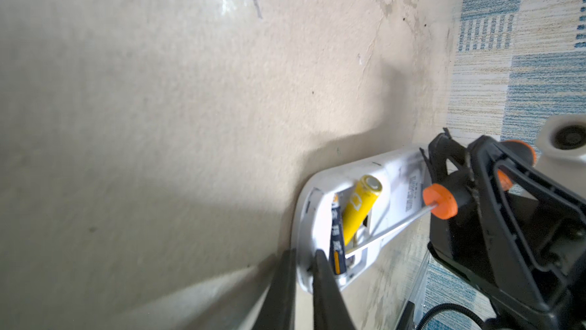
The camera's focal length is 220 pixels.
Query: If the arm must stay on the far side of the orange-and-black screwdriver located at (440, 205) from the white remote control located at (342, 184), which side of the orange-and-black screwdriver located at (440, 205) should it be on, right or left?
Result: right
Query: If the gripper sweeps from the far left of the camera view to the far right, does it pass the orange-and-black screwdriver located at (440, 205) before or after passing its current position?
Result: after
